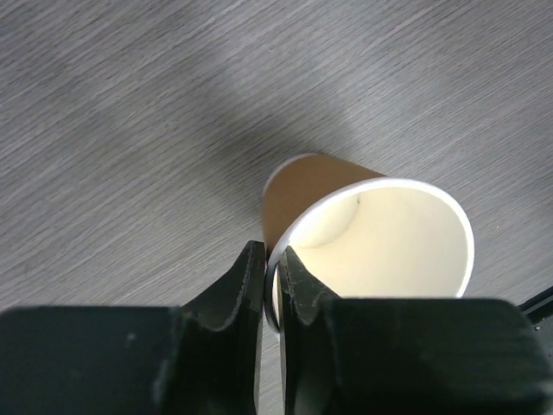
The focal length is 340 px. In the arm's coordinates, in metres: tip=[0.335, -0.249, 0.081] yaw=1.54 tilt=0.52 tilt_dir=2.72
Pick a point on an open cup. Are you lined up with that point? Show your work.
Open cup: at (381, 252)
Where the gripper would land: (247, 198)
Offset right in the picture: about 0.068 m
Offset up in the picture: about -0.020 m
Picture right, in the arm's axes = (cos(yaw), sin(yaw)) = (cos(1.54), sin(1.54)) = (0.031, 1.000)
Picture up, in the arm's axes = (-sin(yaw), cos(yaw)) = (-1.000, 0.031)
Move = offset right * picture right + offset up * picture up = 0.068 * (0.031, 1.000) + (-0.020) * (-1.000, 0.031) = (0.022, 0.067) m
Target = tip + move = (0.335, -0.249) + (0.022, 0.067) = (0.357, -0.182) m
Length of the move = sqrt(0.022^2 + 0.067^2) = 0.071 m
Lined up (within 0.02 m)? 0.071 >= 0.02, so no
